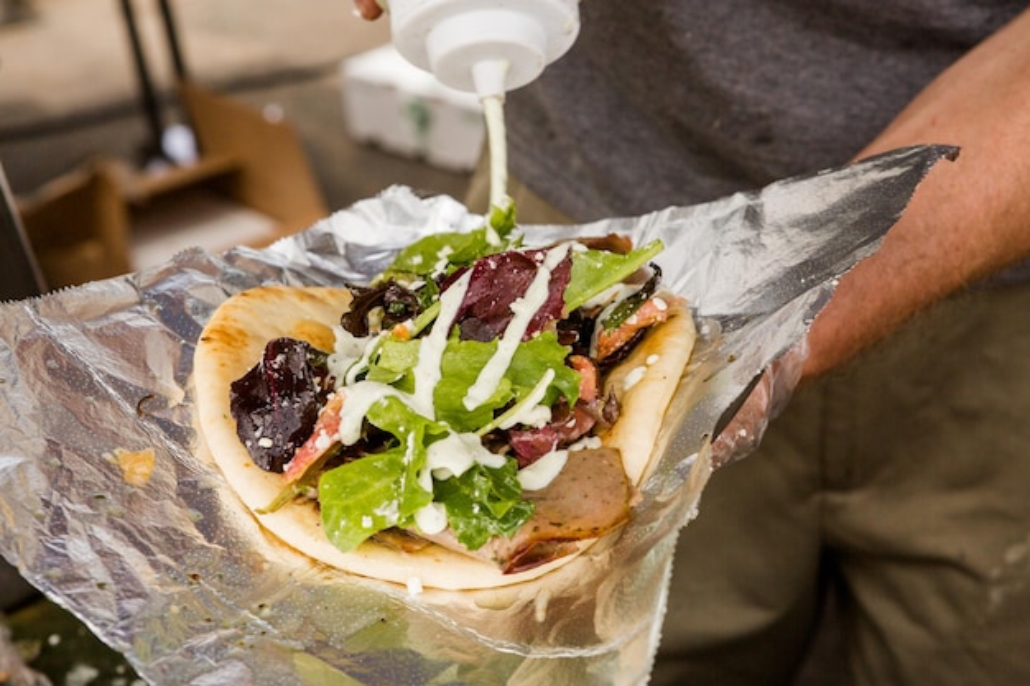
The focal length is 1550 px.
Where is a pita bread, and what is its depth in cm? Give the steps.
Position in the image: (303, 519)
Edges: (199, 420), (654, 440)
Apparent span = sqrt((654 - 199)^2 + (440 - 420)^2) = 455 px
Actual span: about 16.7 cm
Depth = focal length * actual span / apparent span = 1550 * 16.7 / 455 = 56.9 cm
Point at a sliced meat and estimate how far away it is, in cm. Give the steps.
Position in the image: (563, 514)
Edges: (481, 558), (624, 474)
Apparent span = sqrt((624 - 481)^2 + (558 - 474)^2) = 166 px
Actual span: about 5.6 cm
Depth = focal length * actual span / apparent span = 1550 * 5.6 / 166 = 52.3 cm
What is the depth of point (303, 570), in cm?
53.2
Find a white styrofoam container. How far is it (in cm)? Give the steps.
Position in the image: (410, 111)
Edges: (341, 71), (481, 152)
Apparent span = sqrt((481 - 341)^2 + (152 - 71)^2) = 162 px
Actual span: about 16.2 cm
Depth = focal length * actual span / apparent span = 1550 * 16.2 / 162 = 155.0 cm
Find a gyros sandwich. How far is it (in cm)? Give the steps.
Position in the image: (446, 405)
Edges: (209, 444), (683, 366)
Apparent span = sqrt((683 - 209)^2 + (444 - 366)^2) = 480 px
Actual span: about 17.0 cm
Depth = focal length * actual span / apparent span = 1550 * 17.0 / 480 = 54.9 cm
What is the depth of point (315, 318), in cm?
62.8
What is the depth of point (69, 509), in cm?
53.0
